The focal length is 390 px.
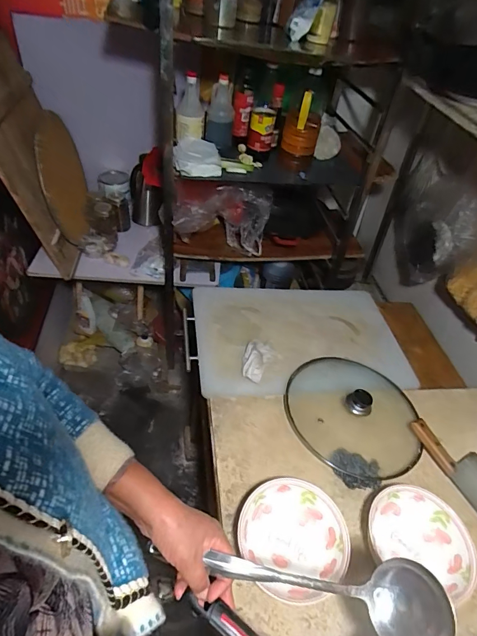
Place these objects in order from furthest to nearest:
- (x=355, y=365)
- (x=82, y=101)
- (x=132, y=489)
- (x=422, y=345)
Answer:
(x=82, y=101), (x=422, y=345), (x=355, y=365), (x=132, y=489)

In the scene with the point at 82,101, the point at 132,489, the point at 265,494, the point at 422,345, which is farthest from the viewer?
the point at 82,101

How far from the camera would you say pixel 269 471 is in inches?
28.35

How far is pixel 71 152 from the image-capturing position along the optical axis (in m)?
1.41

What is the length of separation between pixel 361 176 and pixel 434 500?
94.2cm

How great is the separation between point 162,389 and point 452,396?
1.09 m

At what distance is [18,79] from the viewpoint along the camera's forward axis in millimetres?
1213

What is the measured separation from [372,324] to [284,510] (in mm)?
566

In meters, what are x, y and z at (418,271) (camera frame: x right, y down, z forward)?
(0.567, -0.147, 1.214)

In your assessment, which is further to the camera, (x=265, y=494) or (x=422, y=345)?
(x=422, y=345)

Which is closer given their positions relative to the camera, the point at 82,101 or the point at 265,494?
the point at 265,494

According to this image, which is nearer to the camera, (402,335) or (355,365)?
(355,365)

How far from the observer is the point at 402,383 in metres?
0.92

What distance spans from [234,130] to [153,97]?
0.35 meters

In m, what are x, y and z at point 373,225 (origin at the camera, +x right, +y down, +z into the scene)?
(0.609, -0.415, 1.736)

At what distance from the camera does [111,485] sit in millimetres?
439

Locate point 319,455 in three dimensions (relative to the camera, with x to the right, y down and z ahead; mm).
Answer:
(158, 269, 755)

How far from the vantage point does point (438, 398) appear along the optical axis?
2.980 ft

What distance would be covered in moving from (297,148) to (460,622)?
1158mm

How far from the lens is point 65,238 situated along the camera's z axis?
4.505 ft

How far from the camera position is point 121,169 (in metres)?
1.57

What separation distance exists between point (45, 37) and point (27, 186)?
606 millimetres

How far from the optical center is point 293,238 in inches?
54.69
